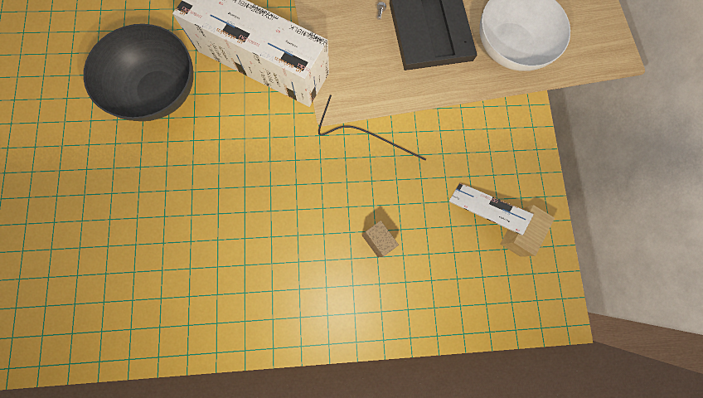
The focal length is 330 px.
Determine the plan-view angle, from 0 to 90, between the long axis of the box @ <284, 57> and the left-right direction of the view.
~27 degrees

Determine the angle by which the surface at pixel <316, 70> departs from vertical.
~0 degrees

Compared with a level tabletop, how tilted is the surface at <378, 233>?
~0 degrees

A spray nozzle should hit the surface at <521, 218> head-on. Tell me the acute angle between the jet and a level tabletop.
~68 degrees

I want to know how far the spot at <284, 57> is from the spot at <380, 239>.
~34 centimeters

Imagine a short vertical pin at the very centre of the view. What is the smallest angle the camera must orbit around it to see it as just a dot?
~11 degrees

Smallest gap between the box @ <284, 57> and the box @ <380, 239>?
~26 centimeters

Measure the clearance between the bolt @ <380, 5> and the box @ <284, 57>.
~16 centimeters

